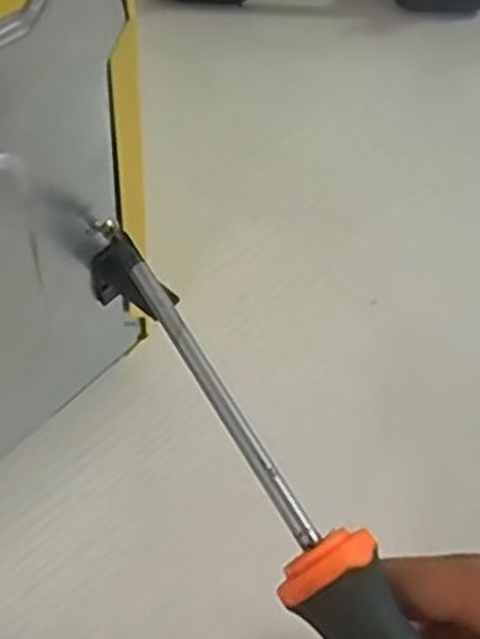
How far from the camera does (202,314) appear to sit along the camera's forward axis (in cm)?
32.8

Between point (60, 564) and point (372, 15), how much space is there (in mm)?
345

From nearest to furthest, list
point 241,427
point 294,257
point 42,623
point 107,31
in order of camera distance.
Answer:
point 107,31
point 241,427
point 42,623
point 294,257

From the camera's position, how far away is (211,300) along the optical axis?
1.082 feet

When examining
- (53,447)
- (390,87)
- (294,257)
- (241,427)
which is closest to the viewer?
(241,427)

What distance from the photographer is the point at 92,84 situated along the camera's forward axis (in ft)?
0.595

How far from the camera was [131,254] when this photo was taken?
207 mm

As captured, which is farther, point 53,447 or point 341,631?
point 53,447

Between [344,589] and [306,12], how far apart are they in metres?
0.355

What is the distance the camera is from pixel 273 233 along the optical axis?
13.41 inches

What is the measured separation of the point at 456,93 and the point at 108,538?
13.02 inches

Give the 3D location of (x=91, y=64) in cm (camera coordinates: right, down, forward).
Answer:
(-3.4, -5.8, 17.6)

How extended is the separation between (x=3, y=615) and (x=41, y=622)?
12 mm

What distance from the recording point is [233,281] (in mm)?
332

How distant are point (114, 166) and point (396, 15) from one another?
30.0 cm

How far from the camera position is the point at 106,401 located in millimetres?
275

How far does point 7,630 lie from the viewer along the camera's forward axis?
9.47 inches

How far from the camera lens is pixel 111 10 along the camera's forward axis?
17.0 centimetres

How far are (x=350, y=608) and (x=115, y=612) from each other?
92mm

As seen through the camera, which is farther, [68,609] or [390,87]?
[390,87]

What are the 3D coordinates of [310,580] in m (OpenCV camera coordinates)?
(0.015, 0.057, 0.178)

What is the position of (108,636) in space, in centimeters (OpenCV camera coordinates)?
(-3.9, 9.4, 24.1)

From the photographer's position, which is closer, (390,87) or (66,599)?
(66,599)
